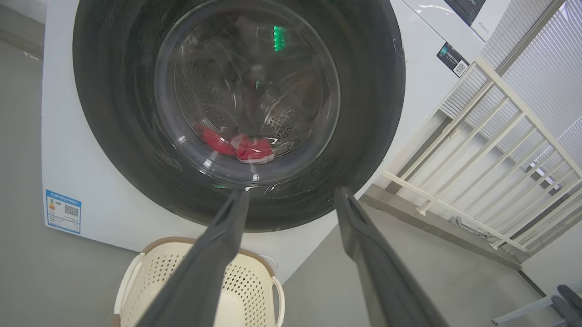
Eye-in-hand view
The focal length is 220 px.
Let me know the depth of the point at [107, 35]. Use cm. Leave out the unit.
27.4
Let me know the depth of the point at [520, 143]. Use cm. Leave out the unit.
145.2
Let me know the depth of the point at [442, 151]. Use cm. Leave out the unit.
155.6
Let me know the depth of the point at [316, 209]. Use cm. Leave out the unit.
44.1
